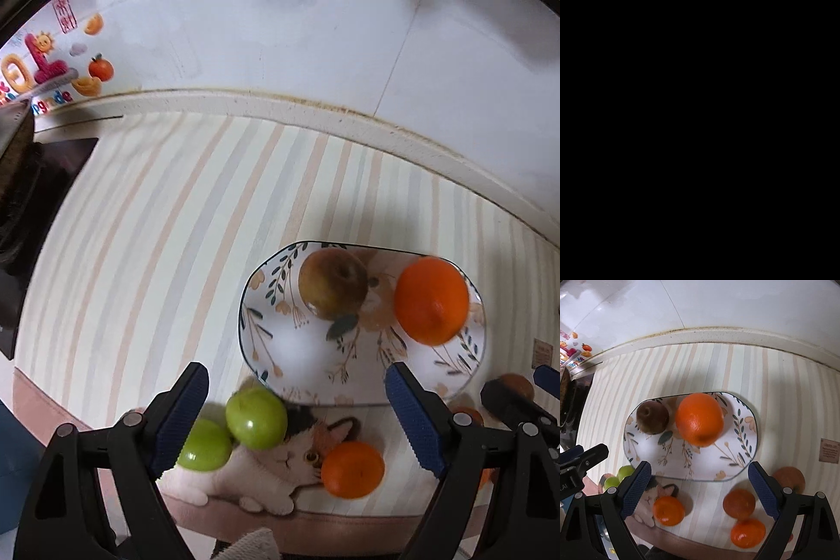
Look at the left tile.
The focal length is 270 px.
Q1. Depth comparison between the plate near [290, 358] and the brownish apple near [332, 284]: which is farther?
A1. the plate

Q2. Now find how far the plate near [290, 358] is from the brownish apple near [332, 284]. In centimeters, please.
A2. 8.8cm

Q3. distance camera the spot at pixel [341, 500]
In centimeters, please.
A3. 21.3cm

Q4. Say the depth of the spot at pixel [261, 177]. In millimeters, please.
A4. 315mm

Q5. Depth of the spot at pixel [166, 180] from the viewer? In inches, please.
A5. 12.4in

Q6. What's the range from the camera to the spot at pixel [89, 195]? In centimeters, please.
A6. 31.0cm

